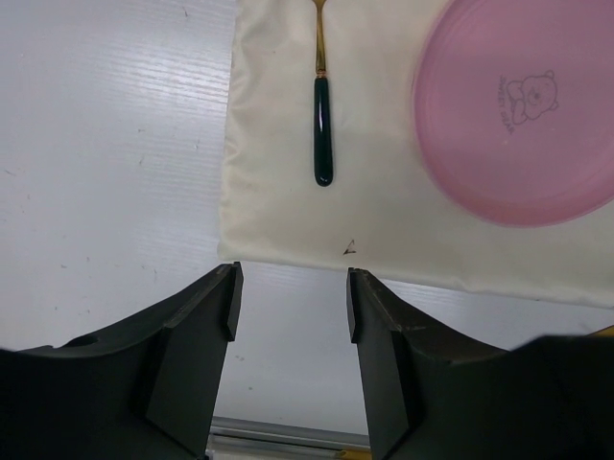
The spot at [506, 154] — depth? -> 11.9 inches
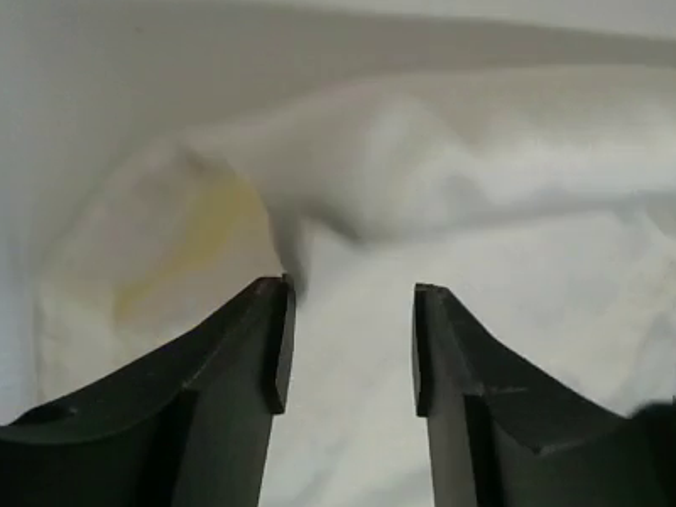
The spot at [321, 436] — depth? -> 13.5 inches
